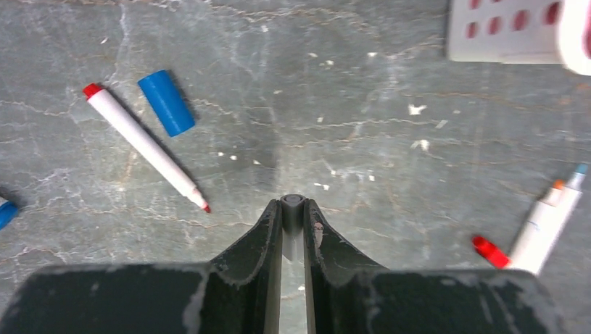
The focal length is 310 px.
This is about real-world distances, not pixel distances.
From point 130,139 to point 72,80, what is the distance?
0.04 m

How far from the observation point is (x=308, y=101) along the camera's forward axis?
0.18 metres

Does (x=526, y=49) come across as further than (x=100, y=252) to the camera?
No

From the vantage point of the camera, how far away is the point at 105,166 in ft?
0.55

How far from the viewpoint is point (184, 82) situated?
0.16 m

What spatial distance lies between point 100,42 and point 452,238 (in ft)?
0.84

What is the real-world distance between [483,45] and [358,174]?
0.10 meters

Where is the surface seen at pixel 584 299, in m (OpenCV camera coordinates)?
(0.274, 0.126, 0.293)

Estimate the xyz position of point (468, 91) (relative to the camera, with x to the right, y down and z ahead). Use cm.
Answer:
(11.4, -5.0, 20.4)

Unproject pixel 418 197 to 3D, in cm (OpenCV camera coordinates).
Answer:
(8.5, 2.1, 21.7)

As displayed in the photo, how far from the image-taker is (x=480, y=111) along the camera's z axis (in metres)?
0.21

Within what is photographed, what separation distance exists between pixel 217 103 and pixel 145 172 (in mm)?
55

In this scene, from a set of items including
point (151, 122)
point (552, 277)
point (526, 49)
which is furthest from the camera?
point (552, 277)

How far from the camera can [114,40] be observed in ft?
0.50

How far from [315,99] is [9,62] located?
14.9cm

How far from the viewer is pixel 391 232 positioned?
22.0 centimetres

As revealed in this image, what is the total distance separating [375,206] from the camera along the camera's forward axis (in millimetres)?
211

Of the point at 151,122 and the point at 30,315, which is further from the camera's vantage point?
the point at 151,122

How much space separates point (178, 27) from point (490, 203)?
0.24 metres

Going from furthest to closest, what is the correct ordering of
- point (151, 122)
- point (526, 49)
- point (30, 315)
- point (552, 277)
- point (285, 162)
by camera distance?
point (552, 277) > point (285, 162) > point (151, 122) > point (526, 49) > point (30, 315)

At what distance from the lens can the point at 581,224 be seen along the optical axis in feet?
0.87

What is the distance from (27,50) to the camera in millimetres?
145

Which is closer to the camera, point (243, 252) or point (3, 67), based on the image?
point (243, 252)
